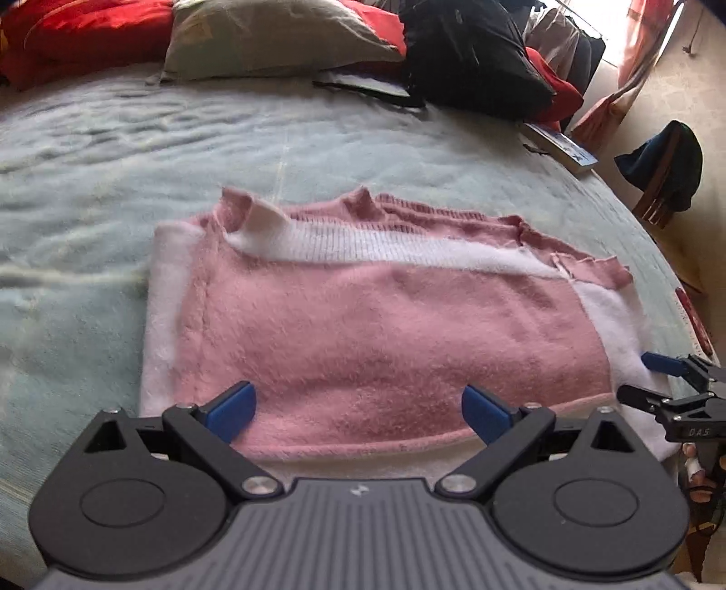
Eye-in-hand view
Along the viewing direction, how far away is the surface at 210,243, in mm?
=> 182 mm
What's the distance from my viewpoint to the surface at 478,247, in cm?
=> 26.0 cm
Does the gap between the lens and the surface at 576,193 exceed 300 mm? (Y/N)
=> Y
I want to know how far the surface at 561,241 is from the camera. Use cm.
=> 33.6 cm
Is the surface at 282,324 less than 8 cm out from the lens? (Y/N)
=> N
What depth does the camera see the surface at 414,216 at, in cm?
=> 28.8 cm
